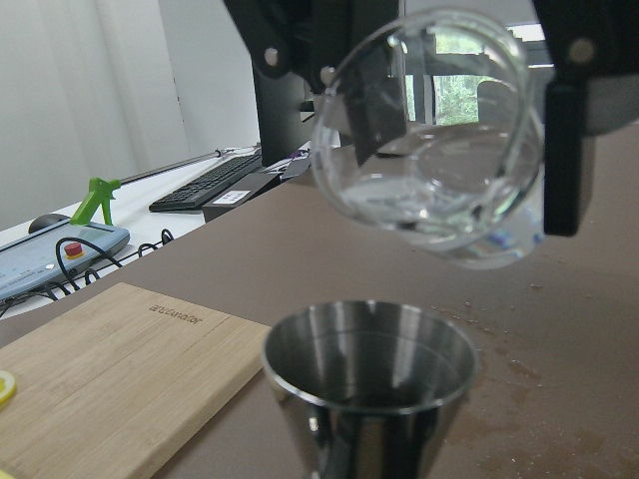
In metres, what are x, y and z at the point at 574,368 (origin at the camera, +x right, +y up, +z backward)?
(0.203, -0.101, -0.370)

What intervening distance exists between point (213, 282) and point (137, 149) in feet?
6.908

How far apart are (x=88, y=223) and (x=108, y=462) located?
78.6 cm

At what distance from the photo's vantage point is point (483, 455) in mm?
305

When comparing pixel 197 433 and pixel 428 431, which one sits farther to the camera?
pixel 197 433

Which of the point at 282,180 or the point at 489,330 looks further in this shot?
the point at 282,180

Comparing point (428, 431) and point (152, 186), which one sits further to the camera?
point (152, 186)

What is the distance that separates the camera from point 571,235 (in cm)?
11.1

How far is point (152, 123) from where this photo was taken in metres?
2.319

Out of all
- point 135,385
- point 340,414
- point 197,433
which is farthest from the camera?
point 135,385

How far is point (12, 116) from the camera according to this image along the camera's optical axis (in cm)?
222.6

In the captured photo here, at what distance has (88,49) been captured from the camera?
2.241 m

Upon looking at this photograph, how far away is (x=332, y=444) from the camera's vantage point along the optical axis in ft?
0.467

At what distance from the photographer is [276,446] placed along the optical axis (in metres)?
0.328

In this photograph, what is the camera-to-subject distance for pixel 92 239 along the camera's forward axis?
3.026ft

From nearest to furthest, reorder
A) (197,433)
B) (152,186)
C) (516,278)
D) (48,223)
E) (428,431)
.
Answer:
(428,431), (197,433), (516,278), (48,223), (152,186)

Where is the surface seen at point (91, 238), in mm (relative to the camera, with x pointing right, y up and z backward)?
(-460, 8, -933)

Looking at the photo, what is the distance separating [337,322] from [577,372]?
266 mm

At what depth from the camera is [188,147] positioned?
7.522ft

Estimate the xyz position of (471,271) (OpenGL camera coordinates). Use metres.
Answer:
(0.171, -0.034, -0.525)

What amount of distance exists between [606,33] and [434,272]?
463 millimetres

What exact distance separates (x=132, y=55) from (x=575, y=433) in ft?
7.833

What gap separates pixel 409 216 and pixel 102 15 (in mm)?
2528
